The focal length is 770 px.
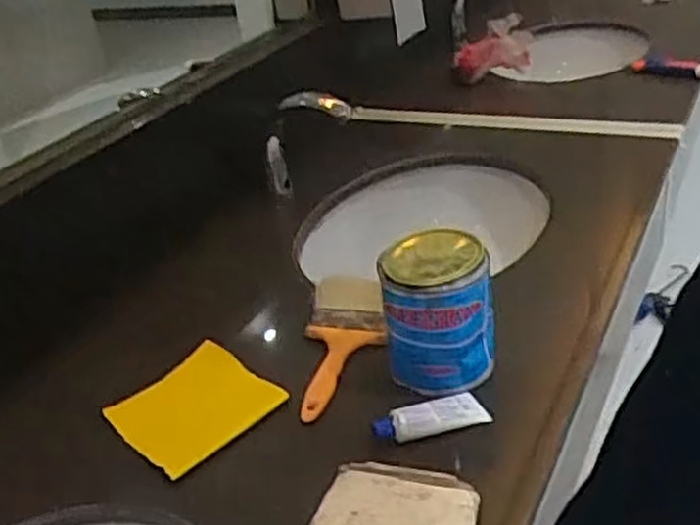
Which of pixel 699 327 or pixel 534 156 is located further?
pixel 534 156

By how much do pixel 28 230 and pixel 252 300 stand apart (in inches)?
15.71

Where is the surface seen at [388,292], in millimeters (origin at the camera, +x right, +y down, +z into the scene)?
(36, 28, 724)

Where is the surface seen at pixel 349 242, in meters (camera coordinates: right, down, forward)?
(-0.002, -0.033, 1.254)

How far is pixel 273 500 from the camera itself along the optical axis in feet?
2.233

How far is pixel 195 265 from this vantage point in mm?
1316

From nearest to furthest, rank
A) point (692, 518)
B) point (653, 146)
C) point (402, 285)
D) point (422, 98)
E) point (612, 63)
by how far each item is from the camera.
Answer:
point (692, 518) → point (402, 285) → point (653, 146) → point (422, 98) → point (612, 63)

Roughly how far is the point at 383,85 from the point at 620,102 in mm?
496

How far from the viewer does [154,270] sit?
1.291 meters

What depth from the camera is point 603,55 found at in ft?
5.975

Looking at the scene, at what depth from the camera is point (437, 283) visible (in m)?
0.706

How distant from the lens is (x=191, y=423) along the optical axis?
751mm

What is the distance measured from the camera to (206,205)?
4.188 feet

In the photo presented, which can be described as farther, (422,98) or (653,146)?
(422,98)

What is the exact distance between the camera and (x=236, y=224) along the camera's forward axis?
1303mm

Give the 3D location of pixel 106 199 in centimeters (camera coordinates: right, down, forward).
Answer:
(-39.3, -10.2, 122.5)

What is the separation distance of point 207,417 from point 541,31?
1416 millimetres

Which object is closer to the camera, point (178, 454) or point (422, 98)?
point (178, 454)

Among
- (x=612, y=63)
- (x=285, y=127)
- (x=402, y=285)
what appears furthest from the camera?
(x=612, y=63)

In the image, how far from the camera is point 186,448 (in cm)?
72.1

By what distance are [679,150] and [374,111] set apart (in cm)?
52.2

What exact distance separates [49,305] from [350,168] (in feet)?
1.914

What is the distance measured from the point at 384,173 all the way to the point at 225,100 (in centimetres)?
31.0
